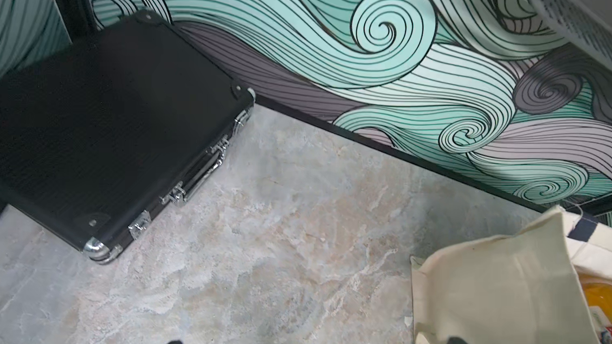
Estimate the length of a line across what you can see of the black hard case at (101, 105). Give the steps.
Physical size ≈ 29.8 cm
Edges: (18, 208), (168, 24)
Size in the image = sqrt((168 - 18)^2 + (208 - 24)^2) = 237 px
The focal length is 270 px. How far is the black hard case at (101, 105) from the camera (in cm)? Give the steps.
Depth = focal length * physical size / size in the image = 270 * 29.8 / 237 = 33.9 cm
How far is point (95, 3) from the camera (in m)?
0.414
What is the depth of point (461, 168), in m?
0.683
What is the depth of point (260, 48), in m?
0.460
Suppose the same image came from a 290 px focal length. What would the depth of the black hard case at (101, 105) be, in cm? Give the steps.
Depth = focal length * physical size / size in the image = 290 * 29.8 / 237 = 36.5 cm
